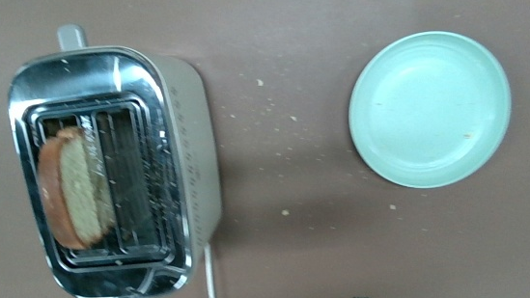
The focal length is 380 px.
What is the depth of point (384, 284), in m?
0.554
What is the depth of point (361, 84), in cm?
47.7
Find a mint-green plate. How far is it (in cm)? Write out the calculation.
Location: (430, 106)
Opposite edges: (349, 109), (510, 109)
Size in pixels = 510 - 349 = 161 px
Real size ≈ 20.1 cm
Distance from the camera = focal length * real size / size in pixels = 380 * 20.1 / 161 = 47.4 cm
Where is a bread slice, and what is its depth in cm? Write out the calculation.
Location: (73, 186)
Opposite edges: (59, 130), (88, 246)
Size in pixels = sqrt((88 - 59)^2 + (246 - 130)^2) = 120 px
Real size ≈ 10.7 cm
Distance from the camera = focal length * real size / size in pixels = 380 * 10.7 / 120 = 33.9 cm
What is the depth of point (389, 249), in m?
0.542
